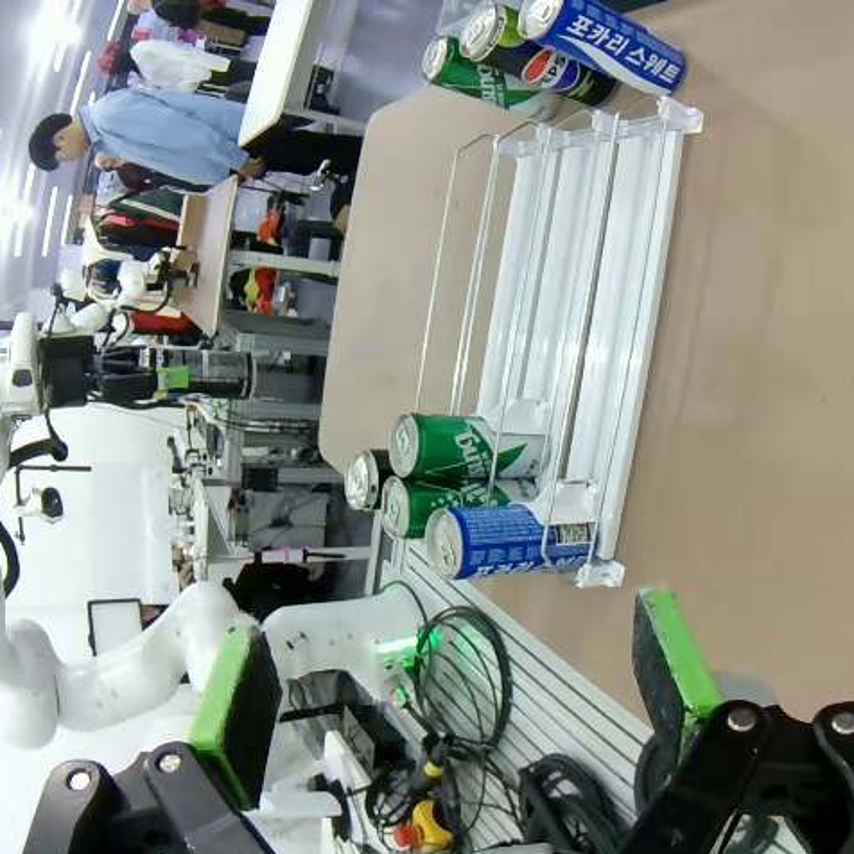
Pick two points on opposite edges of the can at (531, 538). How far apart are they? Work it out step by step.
True size ≈ 13.1 cm
Endpoints: (425, 545), (592, 535)
Size in the image = sqrt((592 - 425)^2 + (545 - 535)^2) = 167 px
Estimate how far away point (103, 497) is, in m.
2.32
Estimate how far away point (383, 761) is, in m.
1.13
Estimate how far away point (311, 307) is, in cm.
363.2
